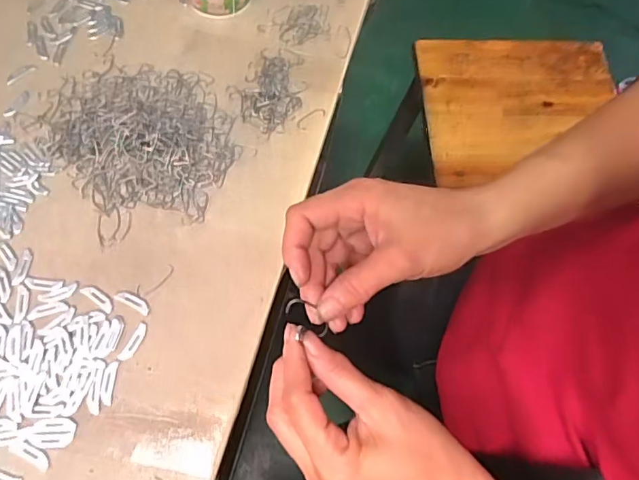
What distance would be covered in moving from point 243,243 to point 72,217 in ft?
0.56

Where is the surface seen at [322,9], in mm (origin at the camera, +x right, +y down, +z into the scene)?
(2, -274, 577)

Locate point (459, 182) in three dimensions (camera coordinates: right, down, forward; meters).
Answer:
(0.192, -0.082, 0.717)

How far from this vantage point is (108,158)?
1.582 feet

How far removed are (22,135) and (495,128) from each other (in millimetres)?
620

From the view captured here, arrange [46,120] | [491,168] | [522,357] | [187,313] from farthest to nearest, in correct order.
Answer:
1. [491,168]
2. [46,120]
3. [187,313]
4. [522,357]

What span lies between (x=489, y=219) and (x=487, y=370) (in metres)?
0.13

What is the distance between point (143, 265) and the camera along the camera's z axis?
45.7cm

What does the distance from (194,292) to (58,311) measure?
124 mm

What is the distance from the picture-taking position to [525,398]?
0.33 metres

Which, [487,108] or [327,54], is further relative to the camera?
[487,108]

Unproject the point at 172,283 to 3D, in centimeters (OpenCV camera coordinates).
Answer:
(-13.8, 4.0, 45.4)

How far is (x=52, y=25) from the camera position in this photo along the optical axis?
1.764 feet

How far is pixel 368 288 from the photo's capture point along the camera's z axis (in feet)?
0.93

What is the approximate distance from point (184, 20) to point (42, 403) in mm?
431

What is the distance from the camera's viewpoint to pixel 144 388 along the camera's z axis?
0.42 metres

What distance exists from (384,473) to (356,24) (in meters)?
0.49

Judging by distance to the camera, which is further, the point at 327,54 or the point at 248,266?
the point at 327,54

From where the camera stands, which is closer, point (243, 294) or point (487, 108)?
point (243, 294)

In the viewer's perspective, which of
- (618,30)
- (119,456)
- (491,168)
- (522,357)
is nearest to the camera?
(522,357)

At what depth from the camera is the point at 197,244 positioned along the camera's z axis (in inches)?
18.51

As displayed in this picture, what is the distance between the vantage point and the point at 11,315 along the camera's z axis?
426 mm

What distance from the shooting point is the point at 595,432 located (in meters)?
0.29
